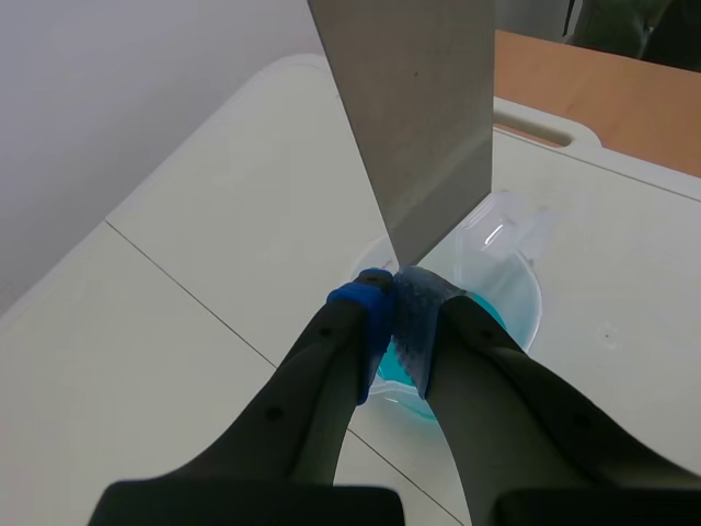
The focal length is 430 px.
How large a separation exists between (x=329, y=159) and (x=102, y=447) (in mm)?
286

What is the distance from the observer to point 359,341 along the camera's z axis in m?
0.103

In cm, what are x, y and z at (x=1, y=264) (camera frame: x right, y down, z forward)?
(-39.9, -0.8, 48.3)

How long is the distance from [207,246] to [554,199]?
28.0cm

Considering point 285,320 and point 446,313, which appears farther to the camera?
point 285,320

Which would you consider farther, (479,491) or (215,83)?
(215,83)

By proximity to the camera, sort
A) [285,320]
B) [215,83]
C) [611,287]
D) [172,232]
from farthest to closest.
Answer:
[215,83] > [172,232] > [285,320] > [611,287]

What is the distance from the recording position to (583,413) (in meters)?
0.069

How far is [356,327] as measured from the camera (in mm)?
100

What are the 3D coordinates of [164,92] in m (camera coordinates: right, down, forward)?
(-0.236, -0.224, 0.534)

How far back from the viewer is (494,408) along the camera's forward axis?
0.083m

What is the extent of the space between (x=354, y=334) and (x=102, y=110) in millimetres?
526

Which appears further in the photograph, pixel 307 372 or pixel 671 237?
pixel 671 237

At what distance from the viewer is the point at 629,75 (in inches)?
22.86

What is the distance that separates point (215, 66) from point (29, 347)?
40.6 cm

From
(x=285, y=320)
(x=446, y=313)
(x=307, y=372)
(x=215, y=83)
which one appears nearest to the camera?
(x=307, y=372)

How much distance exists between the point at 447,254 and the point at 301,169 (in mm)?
189

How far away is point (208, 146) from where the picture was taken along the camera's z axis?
43.6 centimetres

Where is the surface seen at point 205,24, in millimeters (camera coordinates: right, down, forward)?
(-185, -309, 533)

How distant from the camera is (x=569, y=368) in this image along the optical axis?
0.831 feet

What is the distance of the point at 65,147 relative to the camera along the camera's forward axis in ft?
1.566

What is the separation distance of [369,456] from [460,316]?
0.612ft

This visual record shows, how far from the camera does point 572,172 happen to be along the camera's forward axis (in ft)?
1.039
